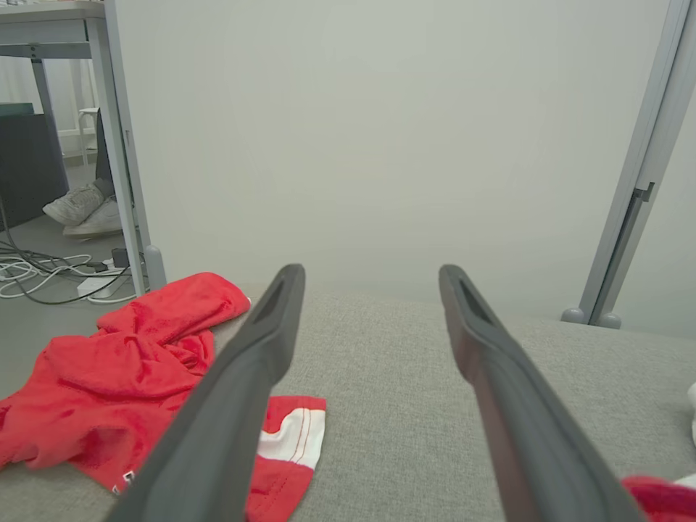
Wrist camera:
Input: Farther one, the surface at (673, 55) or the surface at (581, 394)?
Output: Farther: the surface at (673, 55)
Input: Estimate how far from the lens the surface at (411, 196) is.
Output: It's about 67.5 cm away.
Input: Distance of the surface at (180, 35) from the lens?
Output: Roughly 67.8 cm from the viewpoint.
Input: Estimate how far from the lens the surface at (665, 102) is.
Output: Roughly 50.3 cm.
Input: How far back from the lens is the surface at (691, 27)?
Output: Around 45.5 cm.
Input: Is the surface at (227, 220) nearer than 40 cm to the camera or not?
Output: no
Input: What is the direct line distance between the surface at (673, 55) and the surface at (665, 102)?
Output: About 7.0 cm.
